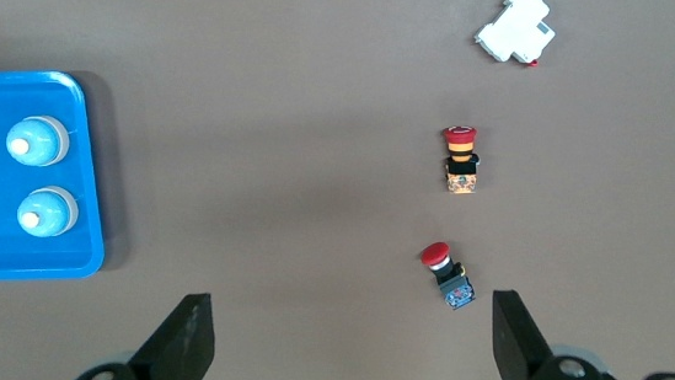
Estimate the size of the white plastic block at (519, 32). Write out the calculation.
Real size: about 8.0 cm
Endpoints: (497, 58), (544, 3)
Size in pixels = sqrt((544 - 497)^2 + (58 - 3)^2) = 72 px
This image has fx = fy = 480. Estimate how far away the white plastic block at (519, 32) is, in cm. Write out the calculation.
Distance from the camera = focal length * real size / size in pixels = 480 * 8.0 / 72 = 53.3 cm
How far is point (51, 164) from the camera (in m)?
0.591
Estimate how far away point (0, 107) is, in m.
0.599
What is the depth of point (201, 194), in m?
0.612
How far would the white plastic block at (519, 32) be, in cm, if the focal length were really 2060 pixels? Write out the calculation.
Distance from the camera = focal length * real size / size in pixels = 2060 * 8.0 / 72 = 228.9 cm
